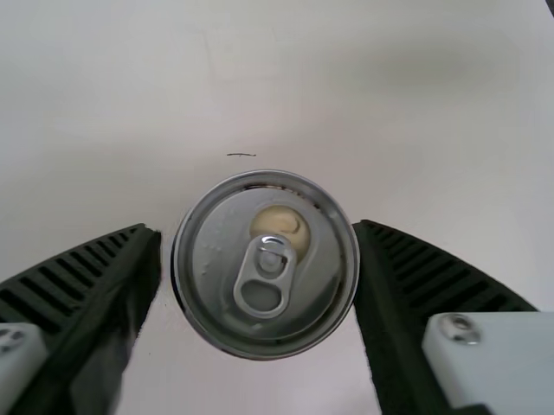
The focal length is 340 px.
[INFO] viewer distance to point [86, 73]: 26cm
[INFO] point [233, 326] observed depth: 10cm
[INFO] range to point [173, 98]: 27cm
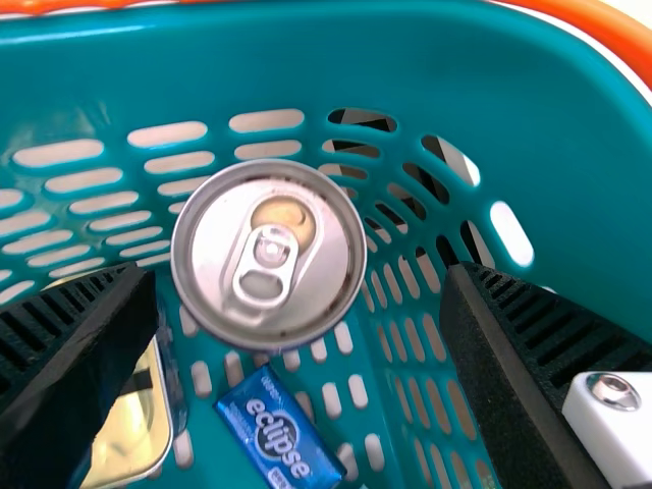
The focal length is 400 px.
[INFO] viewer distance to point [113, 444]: 18cm
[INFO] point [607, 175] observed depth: 9cm
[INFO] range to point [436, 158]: 14cm
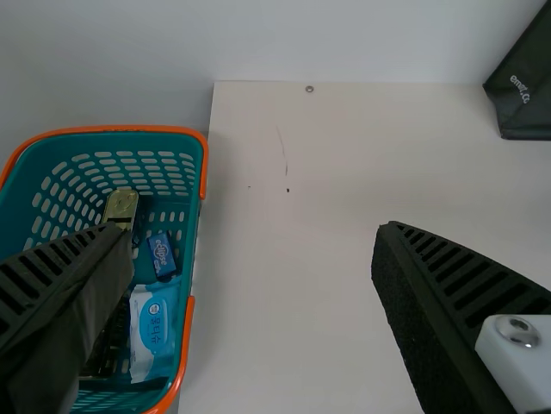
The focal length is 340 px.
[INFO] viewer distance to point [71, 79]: 58cm
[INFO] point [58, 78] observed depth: 58cm
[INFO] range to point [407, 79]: 59cm
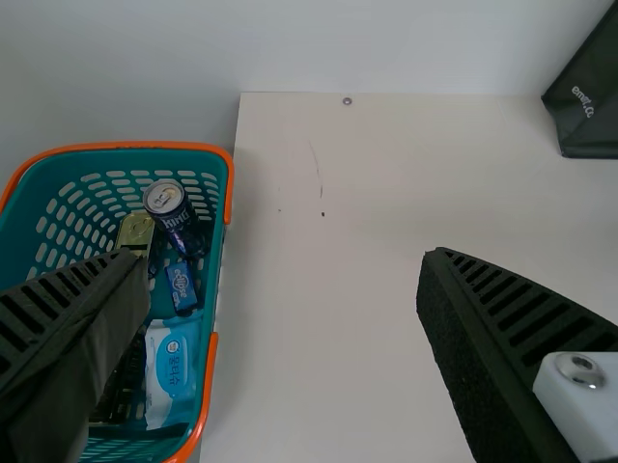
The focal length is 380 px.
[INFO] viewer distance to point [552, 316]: 8cm
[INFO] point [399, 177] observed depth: 53cm
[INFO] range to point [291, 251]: 48cm
